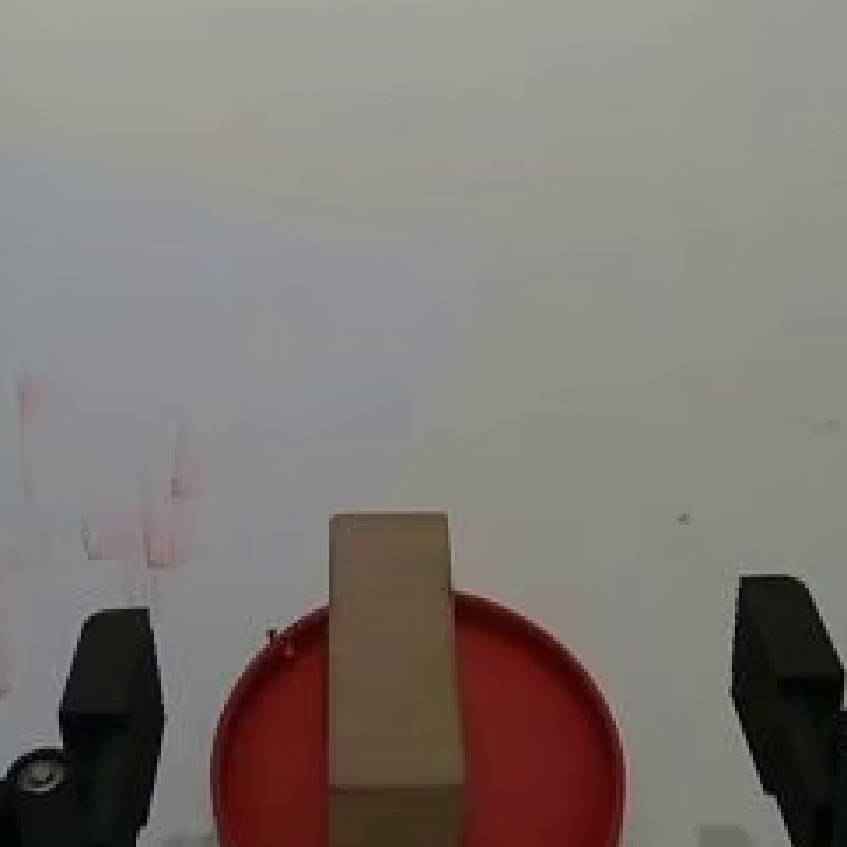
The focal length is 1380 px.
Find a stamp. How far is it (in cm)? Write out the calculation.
Pixel: (390, 694)
Edge pixels: (327, 703), (460, 703)
Size in pixels = 460 − 327 = 133 px
Real size ≈ 1.8 cm
Depth = focal length × real size ÷ size in pixels = 1380 × 1.8 ÷ 133 = 18.7 cm
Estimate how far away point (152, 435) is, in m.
0.277
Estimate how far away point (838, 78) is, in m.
0.383
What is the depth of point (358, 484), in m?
0.271
